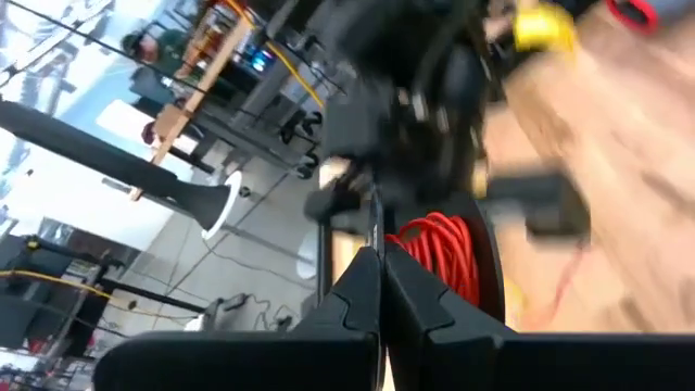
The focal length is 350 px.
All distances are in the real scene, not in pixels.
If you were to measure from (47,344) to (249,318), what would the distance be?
1.135 meters

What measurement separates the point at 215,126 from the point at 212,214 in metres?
0.880

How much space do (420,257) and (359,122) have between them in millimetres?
96

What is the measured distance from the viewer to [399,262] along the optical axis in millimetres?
90

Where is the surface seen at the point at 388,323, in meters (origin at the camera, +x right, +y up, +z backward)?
(0.009, -0.030, -0.086)

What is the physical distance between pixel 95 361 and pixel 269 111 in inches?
80.18

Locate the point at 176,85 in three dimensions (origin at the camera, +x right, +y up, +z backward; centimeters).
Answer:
(-112.4, 73.7, -226.0)

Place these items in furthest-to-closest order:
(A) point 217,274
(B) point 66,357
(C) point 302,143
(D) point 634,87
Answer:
(A) point 217,274 > (C) point 302,143 > (B) point 66,357 > (D) point 634,87

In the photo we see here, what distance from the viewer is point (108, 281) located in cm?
229.0

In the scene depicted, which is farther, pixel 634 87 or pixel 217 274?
pixel 217 274

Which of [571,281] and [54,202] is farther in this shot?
[54,202]

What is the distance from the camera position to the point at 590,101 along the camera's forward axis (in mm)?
370

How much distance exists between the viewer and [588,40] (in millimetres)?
405

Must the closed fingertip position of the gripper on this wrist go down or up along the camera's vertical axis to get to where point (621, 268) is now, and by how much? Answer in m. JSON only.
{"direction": "down", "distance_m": 0.038}

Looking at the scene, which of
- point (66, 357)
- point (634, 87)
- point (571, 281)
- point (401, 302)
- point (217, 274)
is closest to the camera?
point (401, 302)

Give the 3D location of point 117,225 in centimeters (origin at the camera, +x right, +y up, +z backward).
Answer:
(-287.5, -32.4, -431.2)

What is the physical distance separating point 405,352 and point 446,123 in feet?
0.566

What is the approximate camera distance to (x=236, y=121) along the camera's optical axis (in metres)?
2.386

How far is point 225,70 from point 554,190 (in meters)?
2.515

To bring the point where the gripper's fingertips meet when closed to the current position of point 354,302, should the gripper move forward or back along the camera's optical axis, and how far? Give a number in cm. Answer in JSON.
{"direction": "back", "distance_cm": 4.2}

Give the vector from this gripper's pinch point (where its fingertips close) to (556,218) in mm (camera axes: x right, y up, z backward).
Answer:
(85, 10, -51)

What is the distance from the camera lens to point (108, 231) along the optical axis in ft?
13.996

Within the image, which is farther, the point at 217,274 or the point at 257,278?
the point at 217,274

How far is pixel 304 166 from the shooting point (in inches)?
107.84

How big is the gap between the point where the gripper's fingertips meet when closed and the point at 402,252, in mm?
14

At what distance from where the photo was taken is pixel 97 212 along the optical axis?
13.823 ft

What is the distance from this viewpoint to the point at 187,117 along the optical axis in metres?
2.303
